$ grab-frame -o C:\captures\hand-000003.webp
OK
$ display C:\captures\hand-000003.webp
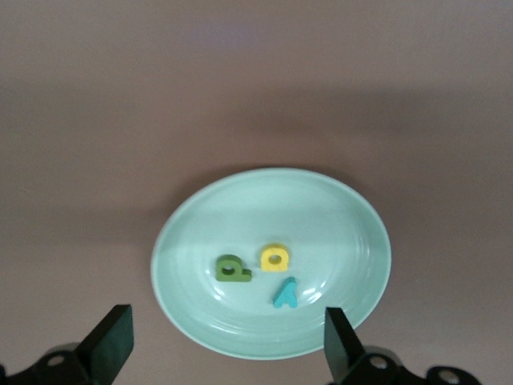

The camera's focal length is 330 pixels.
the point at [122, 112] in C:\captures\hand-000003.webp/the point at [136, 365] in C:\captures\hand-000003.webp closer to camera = point at [122, 112] in C:\captures\hand-000003.webp
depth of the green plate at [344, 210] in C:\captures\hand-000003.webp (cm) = 26.7
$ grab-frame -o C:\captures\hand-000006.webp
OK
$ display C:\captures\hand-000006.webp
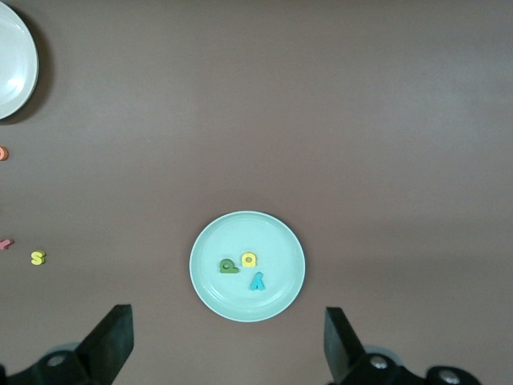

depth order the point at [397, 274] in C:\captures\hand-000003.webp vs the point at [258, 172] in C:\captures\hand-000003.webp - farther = point at [397, 274] in C:\captures\hand-000003.webp
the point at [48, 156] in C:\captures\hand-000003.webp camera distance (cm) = 24.3
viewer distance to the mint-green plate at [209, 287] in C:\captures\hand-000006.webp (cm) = 58.2
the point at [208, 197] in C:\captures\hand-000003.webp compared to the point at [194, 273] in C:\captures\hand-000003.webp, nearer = point at [208, 197] in C:\captures\hand-000003.webp
